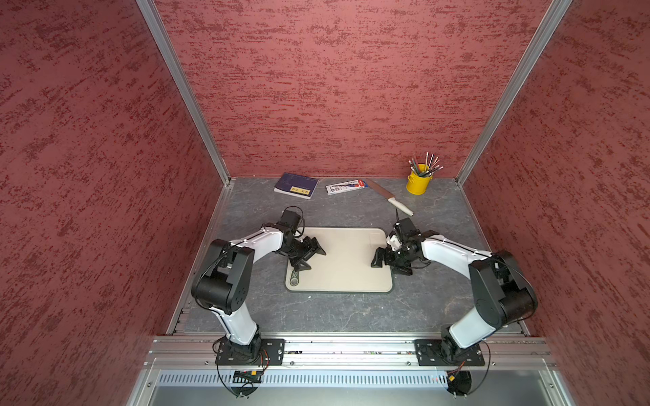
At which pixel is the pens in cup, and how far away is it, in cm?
(430, 168), 111.2 cm
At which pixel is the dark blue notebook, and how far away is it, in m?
(302, 187), 1.183 m
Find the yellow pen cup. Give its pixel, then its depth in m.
(416, 184), 1.133 m
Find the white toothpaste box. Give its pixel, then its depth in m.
(333, 189), 1.173 m
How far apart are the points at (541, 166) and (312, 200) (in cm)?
86.0
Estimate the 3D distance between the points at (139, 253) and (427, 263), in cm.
85.9
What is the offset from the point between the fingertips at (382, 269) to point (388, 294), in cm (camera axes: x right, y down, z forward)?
1.5, 7.7, -4.0
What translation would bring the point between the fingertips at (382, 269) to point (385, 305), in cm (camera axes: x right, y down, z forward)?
-0.1, 10.9, -5.9
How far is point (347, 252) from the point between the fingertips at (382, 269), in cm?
14.7
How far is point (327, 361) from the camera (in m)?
0.75
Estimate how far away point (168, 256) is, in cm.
83.6
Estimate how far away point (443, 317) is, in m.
0.83
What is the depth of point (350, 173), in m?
1.26
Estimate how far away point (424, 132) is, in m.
1.07
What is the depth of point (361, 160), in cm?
118.9
